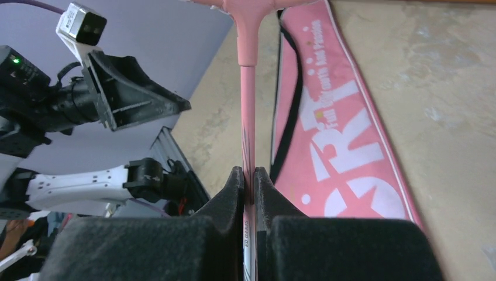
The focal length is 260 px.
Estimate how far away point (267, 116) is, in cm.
54.0
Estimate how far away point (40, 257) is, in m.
1.364
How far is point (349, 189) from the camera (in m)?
0.349
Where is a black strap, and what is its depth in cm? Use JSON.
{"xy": [285, 143], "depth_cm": 43.9}
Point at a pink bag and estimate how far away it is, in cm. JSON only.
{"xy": [336, 175], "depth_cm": 36.9}
